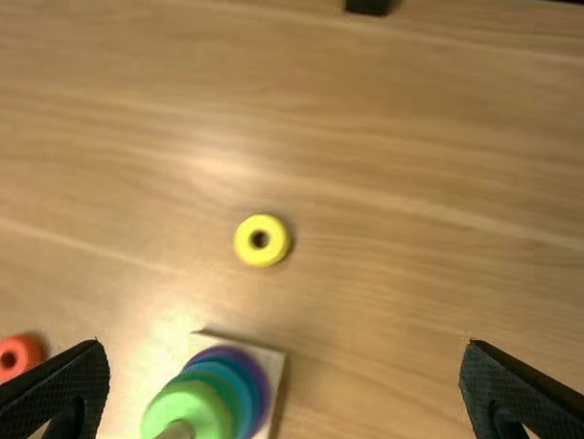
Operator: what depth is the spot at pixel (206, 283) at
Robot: approx. 0.345 meters
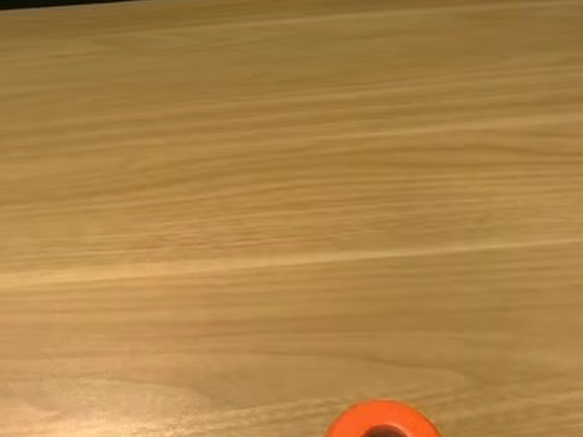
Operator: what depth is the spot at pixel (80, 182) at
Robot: approx. 0.366 meters
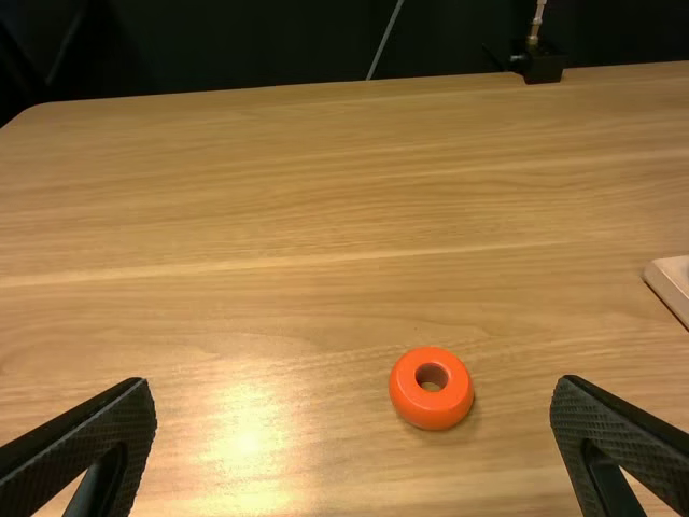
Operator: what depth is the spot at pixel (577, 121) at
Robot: approx. 0.459 meters
